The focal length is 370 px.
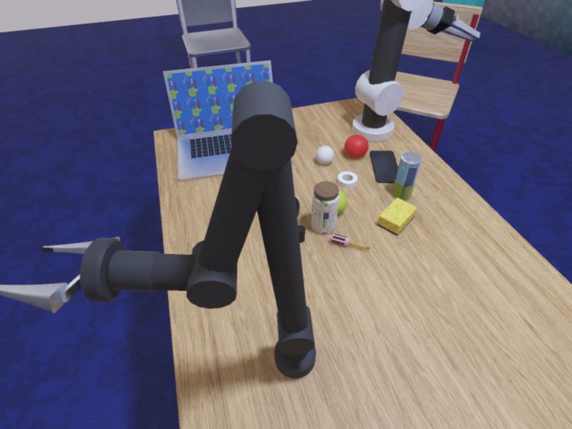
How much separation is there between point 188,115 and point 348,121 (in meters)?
0.567

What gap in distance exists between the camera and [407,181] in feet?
3.228

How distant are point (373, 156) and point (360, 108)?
12.86 inches

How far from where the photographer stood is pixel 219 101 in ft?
4.080

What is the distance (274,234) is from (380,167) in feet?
2.574

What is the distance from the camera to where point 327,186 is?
0.886 metres

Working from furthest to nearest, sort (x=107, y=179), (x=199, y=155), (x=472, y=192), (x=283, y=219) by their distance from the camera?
(x=107, y=179), (x=199, y=155), (x=472, y=192), (x=283, y=219)

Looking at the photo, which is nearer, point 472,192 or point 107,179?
point 472,192

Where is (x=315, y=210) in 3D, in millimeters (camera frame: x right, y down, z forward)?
(73, -10, 901)

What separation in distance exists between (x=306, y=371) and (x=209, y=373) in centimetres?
18.3

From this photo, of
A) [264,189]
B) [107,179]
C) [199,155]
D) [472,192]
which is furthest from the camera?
[107,179]

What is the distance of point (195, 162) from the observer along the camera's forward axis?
116.0cm

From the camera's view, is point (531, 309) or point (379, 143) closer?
point (531, 309)

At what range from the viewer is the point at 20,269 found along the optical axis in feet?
5.808

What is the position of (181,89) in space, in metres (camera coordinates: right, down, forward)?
(-0.340, -0.411, 1.206)

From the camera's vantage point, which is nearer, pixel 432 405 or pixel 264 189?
pixel 264 189

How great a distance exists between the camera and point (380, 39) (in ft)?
3.507

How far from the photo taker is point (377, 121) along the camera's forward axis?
1.228 m

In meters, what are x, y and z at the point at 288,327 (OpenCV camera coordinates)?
(0.004, 0.180, 0.588)

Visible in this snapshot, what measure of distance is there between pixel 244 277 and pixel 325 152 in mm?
479

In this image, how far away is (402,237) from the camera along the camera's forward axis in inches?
36.99

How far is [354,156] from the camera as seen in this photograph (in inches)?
45.54

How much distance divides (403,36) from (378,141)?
0.325 metres
